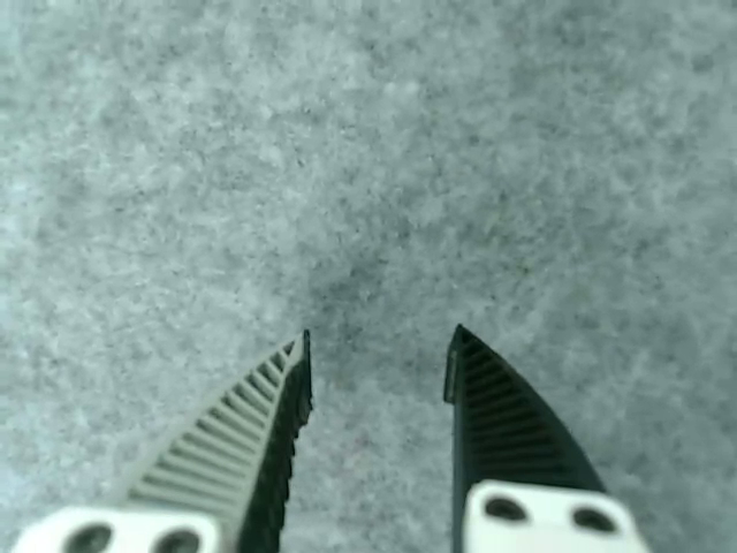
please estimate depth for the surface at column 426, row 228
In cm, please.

The distance between the lens and the surface at column 426, row 228 is 12.8 cm.

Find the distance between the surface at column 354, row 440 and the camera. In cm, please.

Looking through the camera, the surface at column 354, row 440 is about 13.5 cm away.

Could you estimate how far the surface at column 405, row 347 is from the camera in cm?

Looking through the camera, the surface at column 405, row 347 is about 13.1 cm away.

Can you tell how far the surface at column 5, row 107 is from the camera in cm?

In this image, the depth of the surface at column 5, row 107 is roughly 12.2 cm.

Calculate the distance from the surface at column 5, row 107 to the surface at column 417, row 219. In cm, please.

The Euclidean distance from the surface at column 5, row 107 to the surface at column 417, row 219 measures 10.1 cm.

